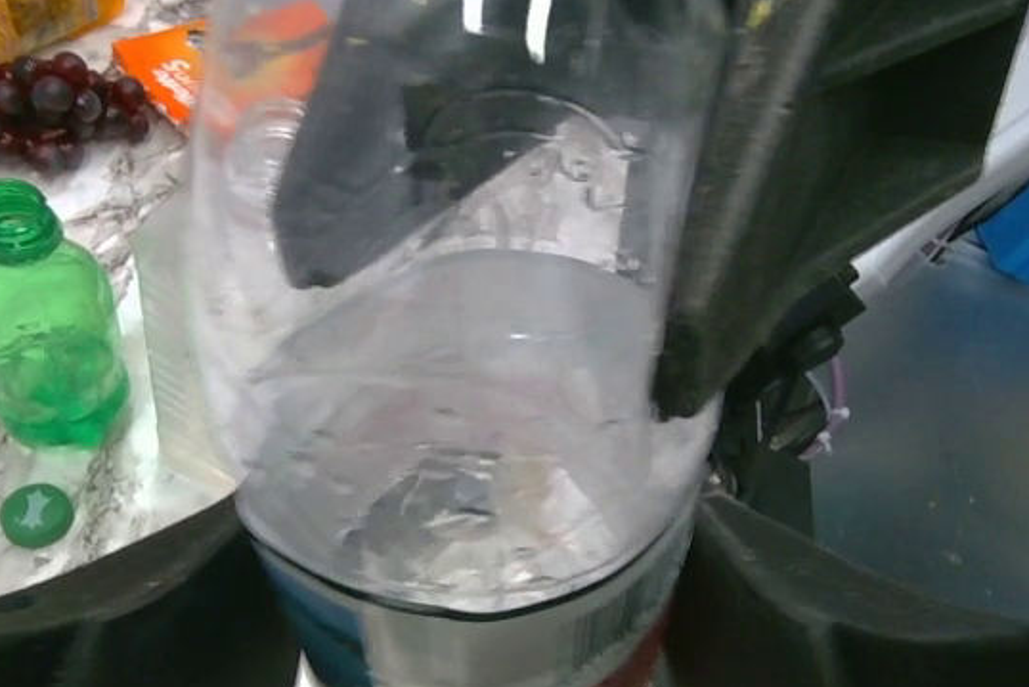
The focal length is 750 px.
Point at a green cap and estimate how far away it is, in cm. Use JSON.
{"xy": [37, 513], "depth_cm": 35.3}
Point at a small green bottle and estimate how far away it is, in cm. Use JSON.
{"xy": [37, 299], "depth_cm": 29.6}
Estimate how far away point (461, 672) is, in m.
0.08
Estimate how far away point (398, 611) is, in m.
0.07
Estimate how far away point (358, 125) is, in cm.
6.3
